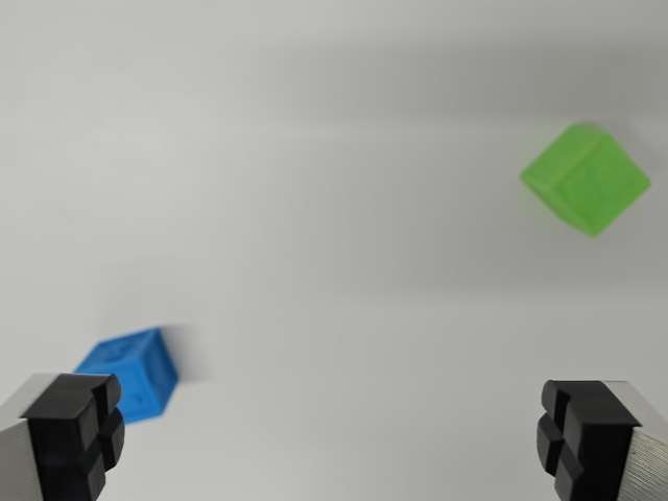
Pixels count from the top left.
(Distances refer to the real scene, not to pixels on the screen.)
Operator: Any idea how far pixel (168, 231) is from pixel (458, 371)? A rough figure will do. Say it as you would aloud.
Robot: twenty-eight centimetres
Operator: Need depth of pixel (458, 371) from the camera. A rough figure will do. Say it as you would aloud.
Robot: forty-seven centimetres
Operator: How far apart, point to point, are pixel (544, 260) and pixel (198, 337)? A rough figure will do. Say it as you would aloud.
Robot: thirty centimetres
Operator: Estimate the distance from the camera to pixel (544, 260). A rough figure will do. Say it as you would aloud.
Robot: forty-four centimetres
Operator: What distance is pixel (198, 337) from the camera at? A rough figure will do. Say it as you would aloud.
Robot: forty-five centimetres
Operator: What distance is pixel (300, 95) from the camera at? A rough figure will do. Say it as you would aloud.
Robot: forty centimetres
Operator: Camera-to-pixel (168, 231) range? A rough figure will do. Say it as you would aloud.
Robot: forty-three centimetres
